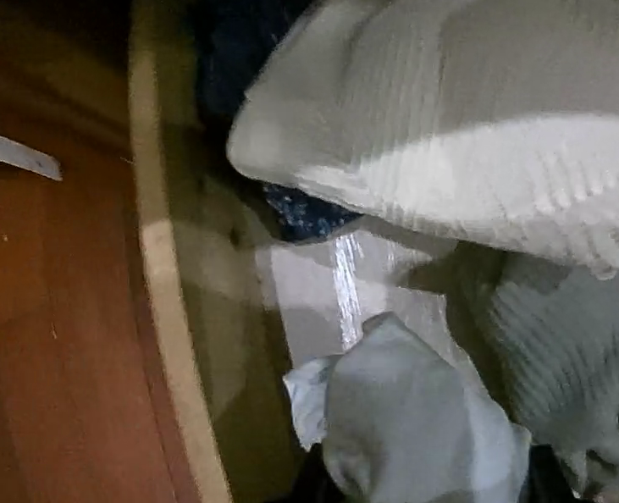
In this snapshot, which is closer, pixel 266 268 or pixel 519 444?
pixel 519 444

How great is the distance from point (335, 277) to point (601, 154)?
0.105m

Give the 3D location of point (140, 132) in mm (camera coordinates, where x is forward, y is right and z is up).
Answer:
(128, -45, 31)

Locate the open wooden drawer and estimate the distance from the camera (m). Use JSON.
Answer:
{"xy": [158, 258], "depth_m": 0.125}

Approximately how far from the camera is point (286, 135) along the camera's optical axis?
117 millimetres

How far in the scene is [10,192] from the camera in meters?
0.547

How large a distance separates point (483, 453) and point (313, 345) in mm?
92

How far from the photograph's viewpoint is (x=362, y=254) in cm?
18.4

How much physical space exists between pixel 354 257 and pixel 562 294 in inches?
2.93

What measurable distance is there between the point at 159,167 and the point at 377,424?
81 millimetres

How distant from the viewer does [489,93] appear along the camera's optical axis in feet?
0.353

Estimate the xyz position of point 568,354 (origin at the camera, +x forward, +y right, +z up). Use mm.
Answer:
(137, 75, -29)

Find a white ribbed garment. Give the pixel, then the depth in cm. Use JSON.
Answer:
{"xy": [482, 139], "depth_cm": 10.7}

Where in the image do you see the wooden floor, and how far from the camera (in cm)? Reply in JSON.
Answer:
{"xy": [15, 367], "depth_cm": 52.7}

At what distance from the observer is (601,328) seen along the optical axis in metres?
0.133

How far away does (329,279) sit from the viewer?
18.5 cm

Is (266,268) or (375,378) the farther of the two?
(266,268)

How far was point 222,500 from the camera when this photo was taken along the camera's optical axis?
11.4 cm

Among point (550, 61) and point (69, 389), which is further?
point (69, 389)

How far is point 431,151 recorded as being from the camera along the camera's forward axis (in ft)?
0.360
